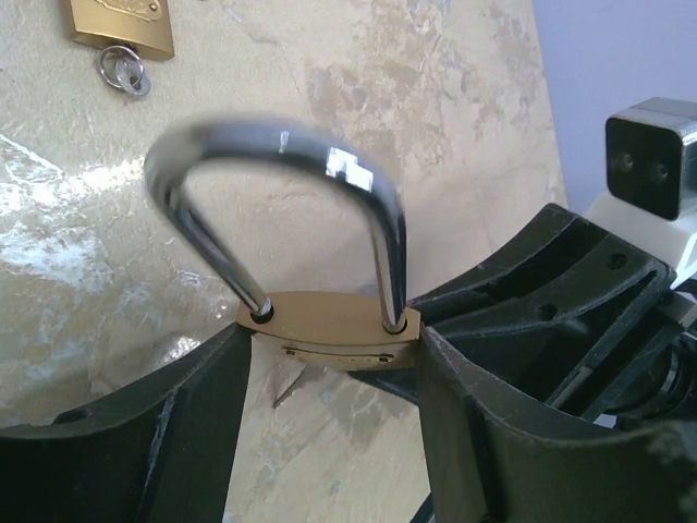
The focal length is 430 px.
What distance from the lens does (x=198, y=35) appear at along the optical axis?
19.0cm

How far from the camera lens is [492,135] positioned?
1.305ft

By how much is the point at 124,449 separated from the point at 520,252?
0.17 meters

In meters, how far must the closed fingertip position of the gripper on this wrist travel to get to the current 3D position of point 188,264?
0.08

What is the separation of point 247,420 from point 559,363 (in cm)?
14.2

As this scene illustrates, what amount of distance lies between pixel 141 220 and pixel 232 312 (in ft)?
0.19

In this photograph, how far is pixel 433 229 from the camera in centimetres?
32.2

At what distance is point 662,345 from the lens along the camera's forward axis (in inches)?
6.53

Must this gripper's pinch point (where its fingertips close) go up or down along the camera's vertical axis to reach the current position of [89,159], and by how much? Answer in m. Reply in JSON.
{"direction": "up", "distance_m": 0.064}

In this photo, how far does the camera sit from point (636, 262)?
0.522 ft

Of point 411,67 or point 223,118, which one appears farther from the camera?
point 411,67

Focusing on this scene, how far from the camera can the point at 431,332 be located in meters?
0.13

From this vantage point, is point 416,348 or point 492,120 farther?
point 492,120

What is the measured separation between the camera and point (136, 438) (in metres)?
0.07

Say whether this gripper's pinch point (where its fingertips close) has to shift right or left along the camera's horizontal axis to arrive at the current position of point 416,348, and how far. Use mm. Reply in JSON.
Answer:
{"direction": "right", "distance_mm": 28}

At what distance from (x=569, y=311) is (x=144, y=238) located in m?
0.17

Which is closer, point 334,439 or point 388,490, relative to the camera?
point 334,439

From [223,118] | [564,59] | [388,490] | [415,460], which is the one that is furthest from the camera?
[564,59]

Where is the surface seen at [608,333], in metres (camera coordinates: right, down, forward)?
(0.098, 0.027, 0.164)

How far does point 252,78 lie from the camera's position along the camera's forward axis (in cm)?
21.0

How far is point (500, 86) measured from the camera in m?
0.41

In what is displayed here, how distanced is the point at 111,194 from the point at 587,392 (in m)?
0.21

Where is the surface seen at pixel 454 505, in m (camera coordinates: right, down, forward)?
(0.021, 0.051, 0.089)

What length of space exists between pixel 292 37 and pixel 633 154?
0.18 metres

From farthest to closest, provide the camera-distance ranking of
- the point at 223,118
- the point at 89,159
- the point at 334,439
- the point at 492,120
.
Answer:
the point at 492,120
the point at 334,439
the point at 223,118
the point at 89,159

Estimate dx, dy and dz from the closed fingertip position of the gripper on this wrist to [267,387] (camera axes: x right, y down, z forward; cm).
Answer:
(-3.6, 3.6, 6.3)

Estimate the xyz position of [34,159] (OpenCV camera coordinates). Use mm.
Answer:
(-111, -36, 145)
